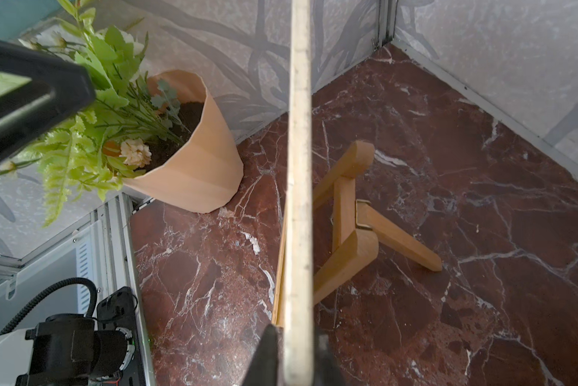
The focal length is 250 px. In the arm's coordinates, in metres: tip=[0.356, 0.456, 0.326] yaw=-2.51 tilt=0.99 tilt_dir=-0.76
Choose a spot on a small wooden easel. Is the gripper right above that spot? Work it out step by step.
Small wooden easel: pixel (356, 212)
Spot straight below the gripper: (348, 339)
Gap right in the picture ≈ 0.030 m
Gap up in the picture ≈ 0.086 m
Picture right, in the arm's axes = (cos(yaw), sin(yaw)) = (cos(-2.51), sin(-2.51)) = (-0.807, -0.590)
Picture up, in the arm's axes = (-sin(yaw), cos(yaw)) = (0.590, -0.807)
Move = gap right × picture right + gap up × picture up = 0.030 × (-0.807, -0.590) + 0.086 × (0.590, -0.807) = (0.027, -0.087) m
Target = tip + move = (0.356, 0.456) + (0.027, -0.087) = (0.383, 0.369) m
Length of the move = √(0.027² + (-0.087)²) = 0.091 m
Lined up (within 0.02 m)? 0.091 ≥ 0.02, so no
